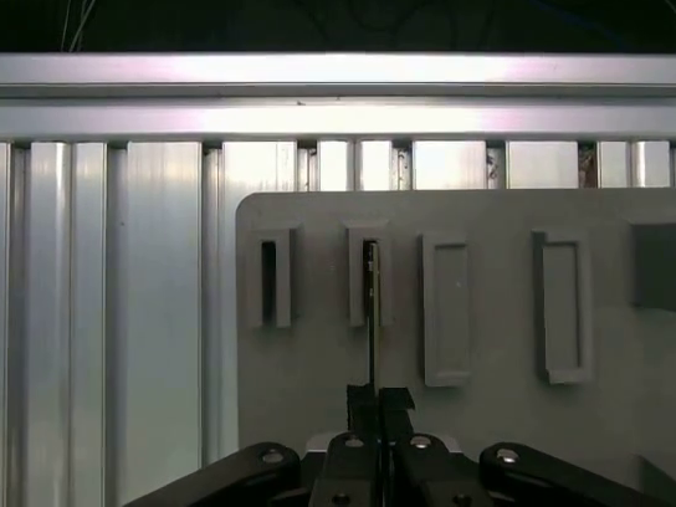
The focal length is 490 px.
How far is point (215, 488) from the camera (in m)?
0.092
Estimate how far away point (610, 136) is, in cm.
21.0
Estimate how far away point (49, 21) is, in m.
1.050
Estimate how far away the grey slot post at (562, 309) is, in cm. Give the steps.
Physical size ~ 5.8 cm
Opposite edges: (561, 230), (564, 383)
Apparent size = sqrt((564 - 561)**2 + (383 - 230)**2) = 153 px
Distance = focal length * physical size / apparent size = 490 * 5.8 / 153 = 18.6 cm
